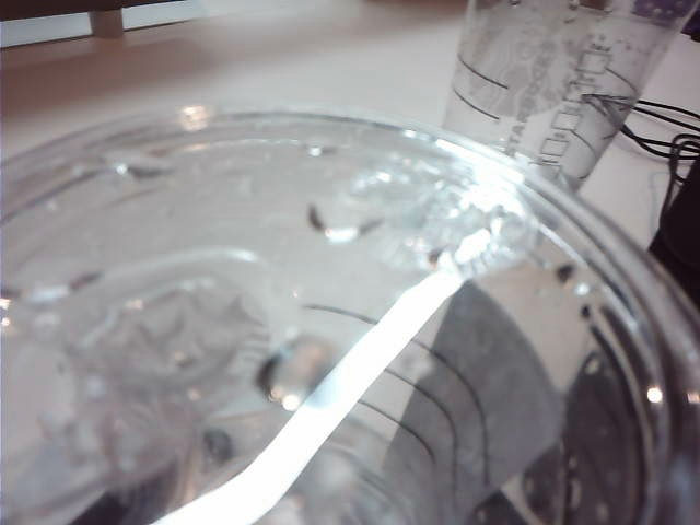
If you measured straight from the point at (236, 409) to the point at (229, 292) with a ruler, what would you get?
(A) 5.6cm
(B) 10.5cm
(A) 5.6cm
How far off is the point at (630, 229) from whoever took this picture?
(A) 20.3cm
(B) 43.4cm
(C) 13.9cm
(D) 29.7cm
(D) 29.7cm
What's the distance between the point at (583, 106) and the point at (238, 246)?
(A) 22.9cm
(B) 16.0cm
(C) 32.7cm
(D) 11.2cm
(B) 16.0cm
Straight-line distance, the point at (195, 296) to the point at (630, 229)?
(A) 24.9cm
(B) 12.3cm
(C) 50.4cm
(A) 24.9cm
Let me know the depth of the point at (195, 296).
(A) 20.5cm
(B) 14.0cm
(A) 20.5cm
